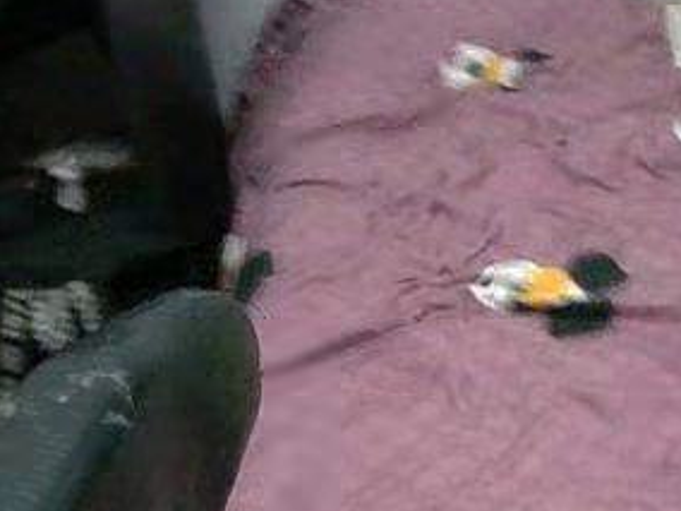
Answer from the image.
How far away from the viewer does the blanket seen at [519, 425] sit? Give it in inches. 24.7 inches.
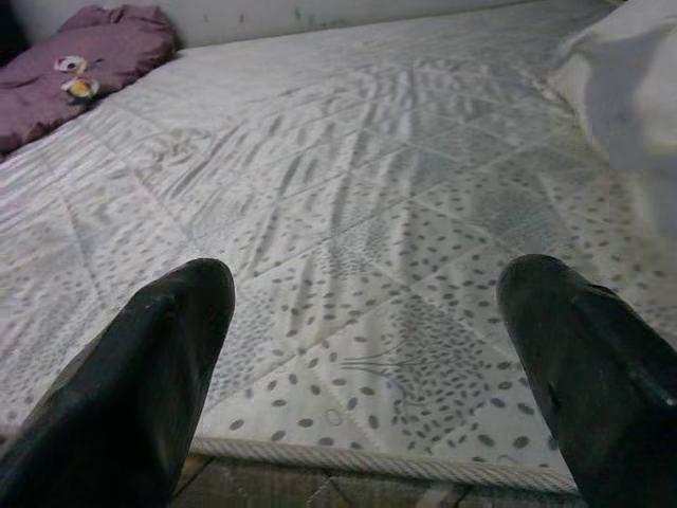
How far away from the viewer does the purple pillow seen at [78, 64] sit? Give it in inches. 47.7 inches.
